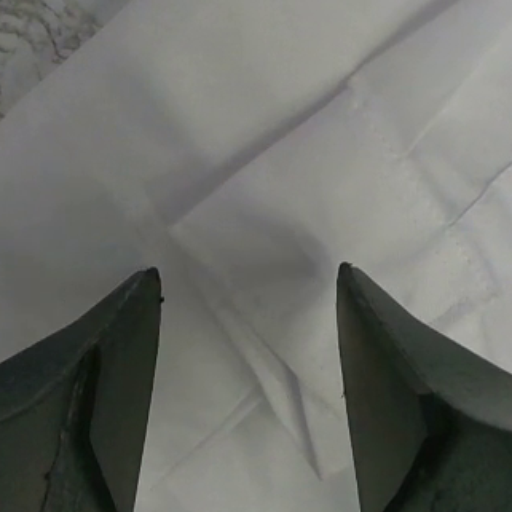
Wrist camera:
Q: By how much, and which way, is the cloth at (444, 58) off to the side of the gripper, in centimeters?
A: That's 5.1 centimeters to the right.
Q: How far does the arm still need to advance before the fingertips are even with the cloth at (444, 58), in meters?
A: 0.051 meters in the pointing direction.
